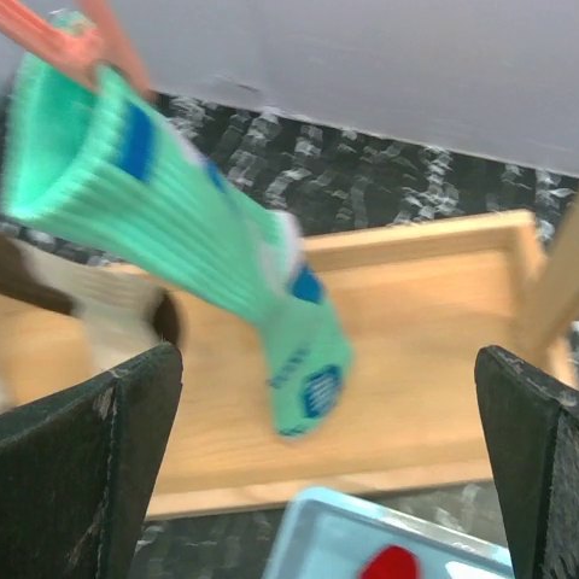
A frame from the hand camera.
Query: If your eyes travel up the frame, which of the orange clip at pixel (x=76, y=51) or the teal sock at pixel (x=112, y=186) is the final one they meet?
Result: The orange clip.
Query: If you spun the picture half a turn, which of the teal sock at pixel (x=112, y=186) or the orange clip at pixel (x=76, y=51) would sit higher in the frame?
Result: The teal sock.
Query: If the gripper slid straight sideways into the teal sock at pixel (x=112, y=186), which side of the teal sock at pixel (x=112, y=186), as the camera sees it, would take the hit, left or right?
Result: Right.
